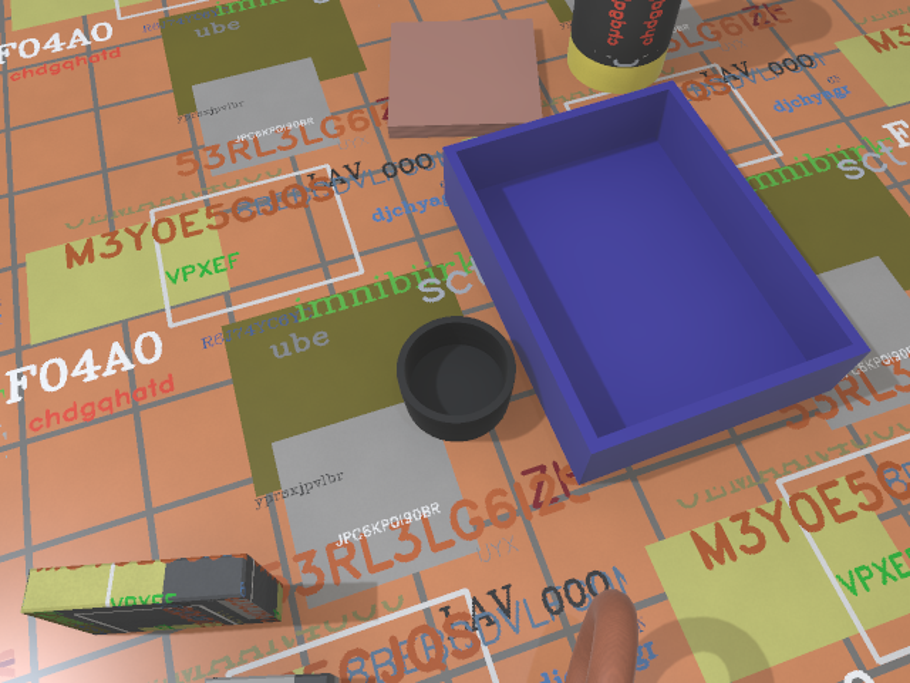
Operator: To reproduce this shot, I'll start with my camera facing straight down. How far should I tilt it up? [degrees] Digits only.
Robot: 29
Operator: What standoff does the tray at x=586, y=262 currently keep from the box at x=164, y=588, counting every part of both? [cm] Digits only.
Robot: 10.3
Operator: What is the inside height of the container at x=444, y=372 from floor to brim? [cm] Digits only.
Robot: 1.5
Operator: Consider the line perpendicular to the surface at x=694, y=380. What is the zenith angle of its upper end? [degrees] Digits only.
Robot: 0
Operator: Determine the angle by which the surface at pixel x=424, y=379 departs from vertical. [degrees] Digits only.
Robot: 90
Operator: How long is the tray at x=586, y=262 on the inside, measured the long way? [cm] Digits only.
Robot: 12.6
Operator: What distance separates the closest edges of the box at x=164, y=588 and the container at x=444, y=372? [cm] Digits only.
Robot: 6.8
